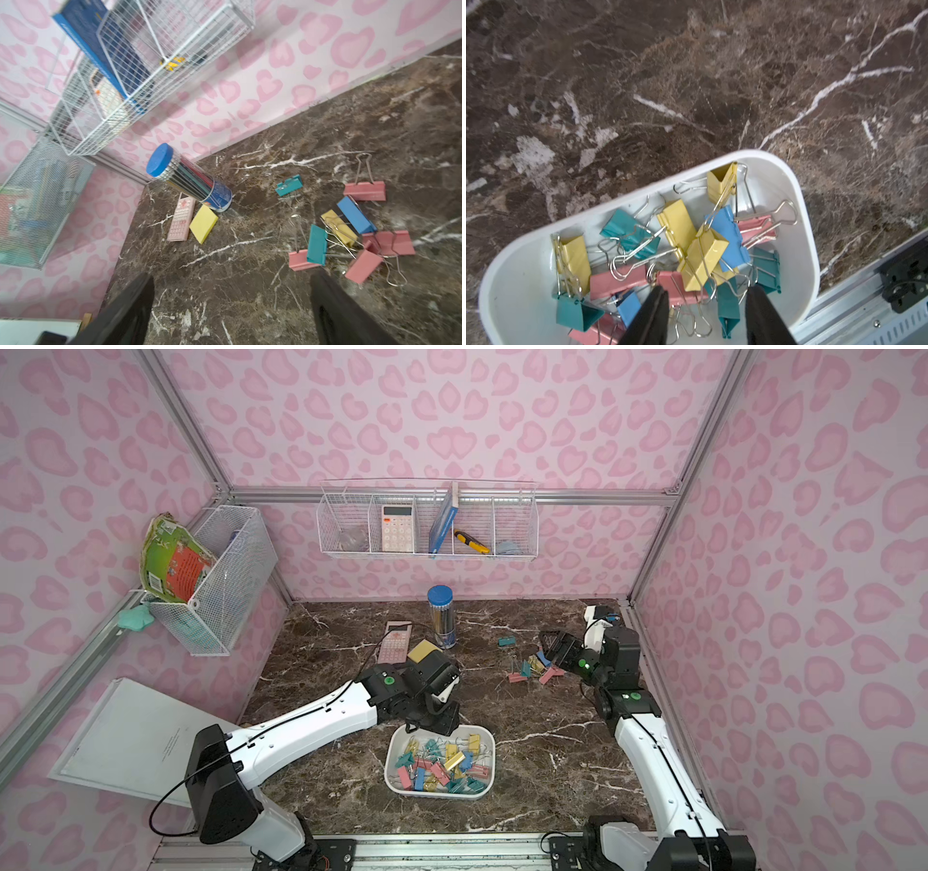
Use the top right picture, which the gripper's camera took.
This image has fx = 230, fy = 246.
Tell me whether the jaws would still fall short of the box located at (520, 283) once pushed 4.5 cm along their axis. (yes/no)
yes
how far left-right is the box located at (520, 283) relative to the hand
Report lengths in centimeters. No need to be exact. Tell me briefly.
15 cm to the left or so.
